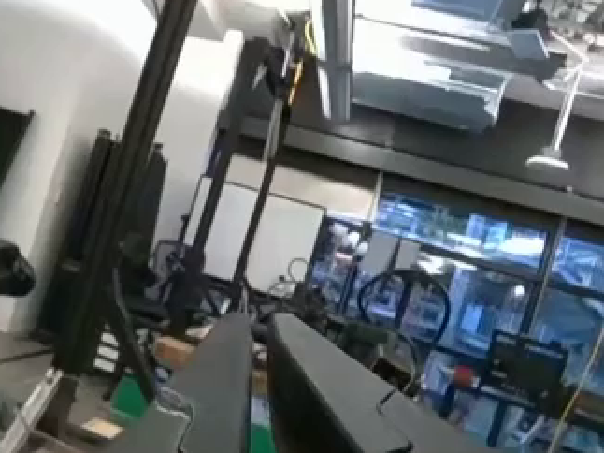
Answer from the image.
The depth of pixel 53,261 exceeds that of pixel 505,47 by 0.7 metres.
Seen from the camera, pixel 431,169 lies at a depth of 5.0 metres.
The image puts pixel 603,221 at a depth of 5.0 metres.
From the viewpoint of this photo, pixel 589,221 is 5.0 metres away.
From the camera's viewpoint, the closer of pixel 341,203 and pixel 244,332 is pixel 244,332.
Pixel 341,203 and pixel 505,47 sit about 1.7 metres from each other.
